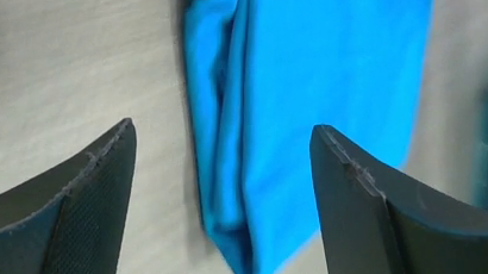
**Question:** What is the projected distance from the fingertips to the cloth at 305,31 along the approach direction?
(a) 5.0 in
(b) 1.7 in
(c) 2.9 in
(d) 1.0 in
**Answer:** a

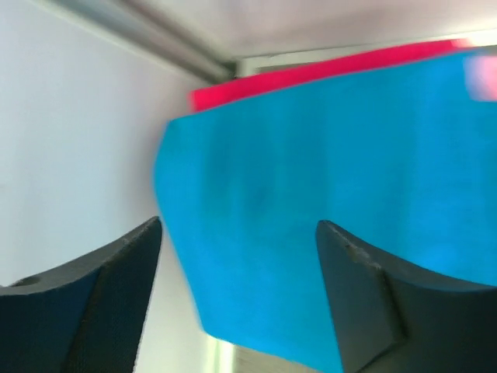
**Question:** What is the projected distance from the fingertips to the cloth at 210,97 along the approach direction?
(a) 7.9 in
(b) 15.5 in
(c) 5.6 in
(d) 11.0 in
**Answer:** c

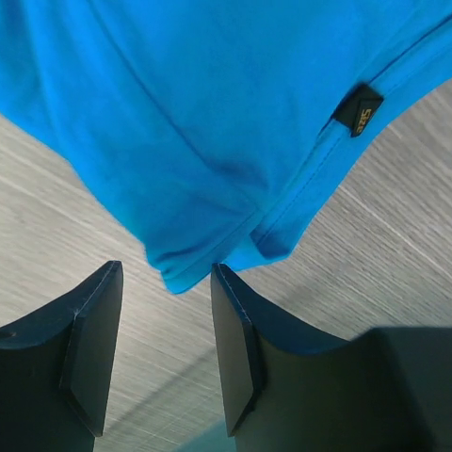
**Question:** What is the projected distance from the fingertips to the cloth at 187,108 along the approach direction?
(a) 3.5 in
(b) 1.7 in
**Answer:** b

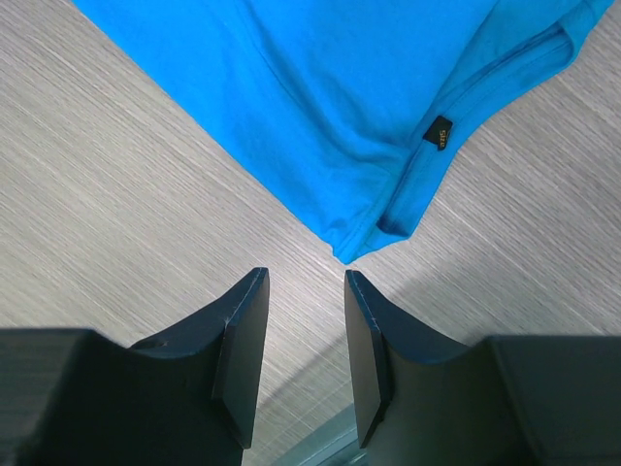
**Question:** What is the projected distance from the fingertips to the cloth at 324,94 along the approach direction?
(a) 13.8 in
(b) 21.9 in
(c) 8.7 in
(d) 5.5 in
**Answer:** d

